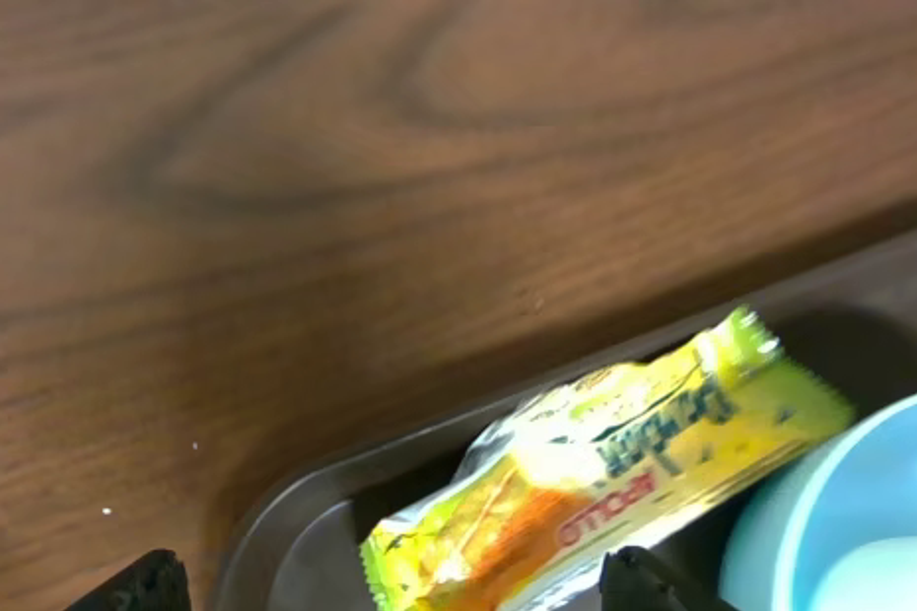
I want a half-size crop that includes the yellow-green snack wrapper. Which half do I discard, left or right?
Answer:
left
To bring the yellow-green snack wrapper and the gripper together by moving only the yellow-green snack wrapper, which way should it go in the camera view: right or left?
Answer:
left
